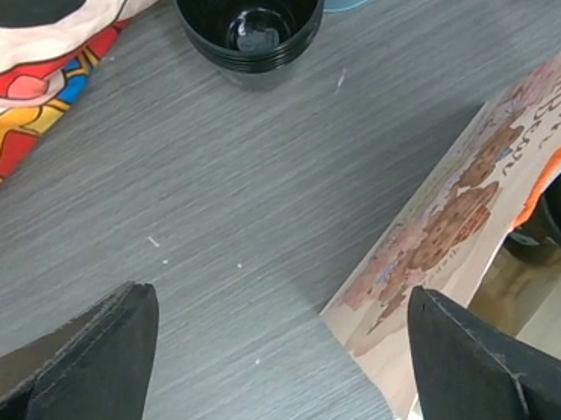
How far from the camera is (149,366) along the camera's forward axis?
0.459 feet

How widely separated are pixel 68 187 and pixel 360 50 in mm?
247

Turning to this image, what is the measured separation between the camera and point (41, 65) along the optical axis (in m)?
0.400

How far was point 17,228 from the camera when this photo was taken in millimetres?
456

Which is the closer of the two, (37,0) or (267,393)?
(37,0)

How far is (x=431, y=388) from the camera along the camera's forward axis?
125 millimetres

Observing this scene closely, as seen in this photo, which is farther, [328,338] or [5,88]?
[328,338]

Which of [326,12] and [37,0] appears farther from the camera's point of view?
[326,12]

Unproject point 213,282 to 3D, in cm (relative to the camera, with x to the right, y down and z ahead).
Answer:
(-5.1, 5.5, 45.1)

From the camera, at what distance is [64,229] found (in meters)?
0.456

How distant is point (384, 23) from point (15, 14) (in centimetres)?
26.2

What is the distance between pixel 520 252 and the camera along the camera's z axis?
40.9 cm

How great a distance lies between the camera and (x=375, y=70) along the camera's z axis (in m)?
0.462

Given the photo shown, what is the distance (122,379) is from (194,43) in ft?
0.879

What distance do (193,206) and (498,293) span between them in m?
0.230

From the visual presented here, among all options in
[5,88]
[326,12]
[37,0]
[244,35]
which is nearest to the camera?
[37,0]

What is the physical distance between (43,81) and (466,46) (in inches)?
12.32

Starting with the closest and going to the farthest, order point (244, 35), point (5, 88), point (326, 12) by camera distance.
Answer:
1. point (5, 88)
2. point (244, 35)
3. point (326, 12)

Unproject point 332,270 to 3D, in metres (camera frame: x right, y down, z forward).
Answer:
(0.040, 0.046, 0.451)

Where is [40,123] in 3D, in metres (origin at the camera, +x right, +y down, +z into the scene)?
(-0.165, -0.059, 0.414)

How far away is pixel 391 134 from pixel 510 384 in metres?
0.388

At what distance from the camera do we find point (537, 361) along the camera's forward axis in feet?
0.302

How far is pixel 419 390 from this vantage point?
0.136 m
